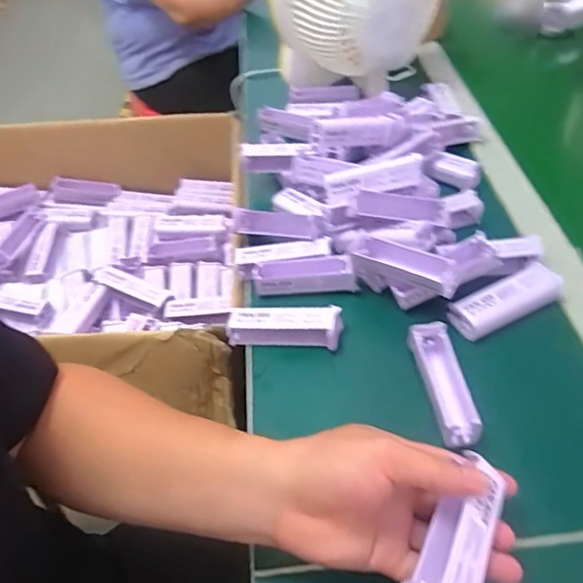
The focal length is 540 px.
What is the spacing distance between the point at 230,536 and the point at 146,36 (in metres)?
1.28

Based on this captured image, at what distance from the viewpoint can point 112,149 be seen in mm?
1035

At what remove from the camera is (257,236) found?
23.14 inches

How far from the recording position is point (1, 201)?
84.2cm

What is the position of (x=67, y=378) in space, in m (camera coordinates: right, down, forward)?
(-0.172, 0.067, 0.411)

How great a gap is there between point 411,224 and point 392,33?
34.7 centimetres

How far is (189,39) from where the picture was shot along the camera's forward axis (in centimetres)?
129.8

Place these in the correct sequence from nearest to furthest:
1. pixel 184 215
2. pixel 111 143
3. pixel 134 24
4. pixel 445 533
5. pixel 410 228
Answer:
1. pixel 445 533
2. pixel 410 228
3. pixel 184 215
4. pixel 111 143
5. pixel 134 24

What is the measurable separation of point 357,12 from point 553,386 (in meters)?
0.50

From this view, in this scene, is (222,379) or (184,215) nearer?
(222,379)

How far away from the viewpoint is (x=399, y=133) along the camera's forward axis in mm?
662

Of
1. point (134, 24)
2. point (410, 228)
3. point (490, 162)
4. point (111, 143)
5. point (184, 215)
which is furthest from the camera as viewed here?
point (134, 24)

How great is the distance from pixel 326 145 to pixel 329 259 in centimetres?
15.7

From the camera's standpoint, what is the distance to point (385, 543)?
0.32 meters

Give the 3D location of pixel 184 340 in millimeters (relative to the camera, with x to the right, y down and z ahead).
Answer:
(-105, 48, 522)

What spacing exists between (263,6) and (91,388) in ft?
3.19

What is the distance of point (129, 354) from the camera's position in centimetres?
51.7

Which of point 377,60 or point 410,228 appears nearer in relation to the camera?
point 410,228

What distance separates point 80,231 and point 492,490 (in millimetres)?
727

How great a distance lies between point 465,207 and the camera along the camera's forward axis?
58.1 centimetres

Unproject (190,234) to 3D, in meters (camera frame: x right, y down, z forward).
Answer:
(-0.146, -0.082, 0.773)

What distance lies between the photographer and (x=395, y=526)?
33.1 centimetres

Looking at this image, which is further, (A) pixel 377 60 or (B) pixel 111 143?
(B) pixel 111 143
